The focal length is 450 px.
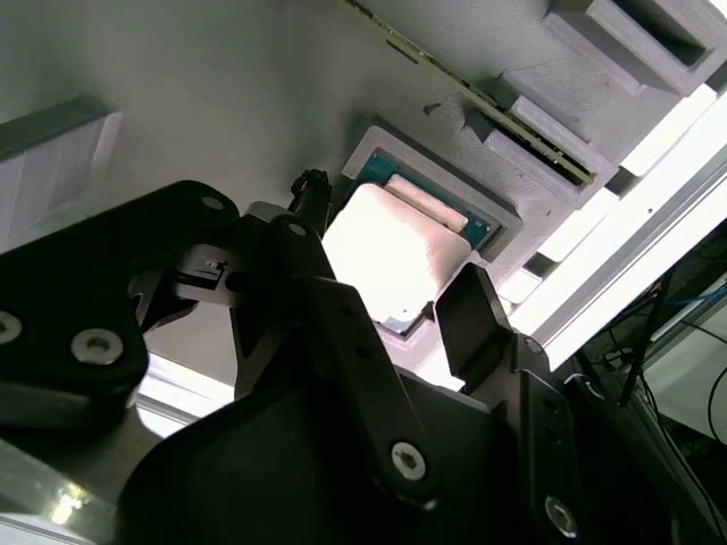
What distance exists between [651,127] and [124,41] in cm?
16.0

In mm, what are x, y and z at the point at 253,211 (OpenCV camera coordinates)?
(-29, -15, 121)

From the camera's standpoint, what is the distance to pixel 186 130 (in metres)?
0.142

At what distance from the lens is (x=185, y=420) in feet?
0.748

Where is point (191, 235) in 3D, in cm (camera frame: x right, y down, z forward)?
(-3.6, -0.7, 9.6)

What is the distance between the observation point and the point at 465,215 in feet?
0.464

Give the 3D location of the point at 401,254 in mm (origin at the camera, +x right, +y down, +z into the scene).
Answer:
(13, -5, 146)

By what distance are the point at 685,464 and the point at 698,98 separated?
1118 mm

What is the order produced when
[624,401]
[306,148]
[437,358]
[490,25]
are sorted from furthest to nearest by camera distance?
[624,401], [437,358], [306,148], [490,25]

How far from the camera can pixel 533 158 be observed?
11.9cm

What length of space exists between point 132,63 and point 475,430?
137 millimetres

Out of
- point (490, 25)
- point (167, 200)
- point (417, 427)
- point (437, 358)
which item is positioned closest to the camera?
point (417, 427)

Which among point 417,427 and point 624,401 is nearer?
point 417,427

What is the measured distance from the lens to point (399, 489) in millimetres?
62

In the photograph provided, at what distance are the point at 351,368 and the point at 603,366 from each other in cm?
136.7

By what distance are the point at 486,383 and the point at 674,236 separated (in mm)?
100

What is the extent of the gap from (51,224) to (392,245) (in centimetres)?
12.5

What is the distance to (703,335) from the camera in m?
1.060

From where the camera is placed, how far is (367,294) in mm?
155

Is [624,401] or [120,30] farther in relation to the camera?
[624,401]

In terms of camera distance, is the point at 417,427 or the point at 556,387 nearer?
the point at 417,427

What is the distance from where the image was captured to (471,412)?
3.62 inches

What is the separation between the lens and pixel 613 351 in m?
1.184
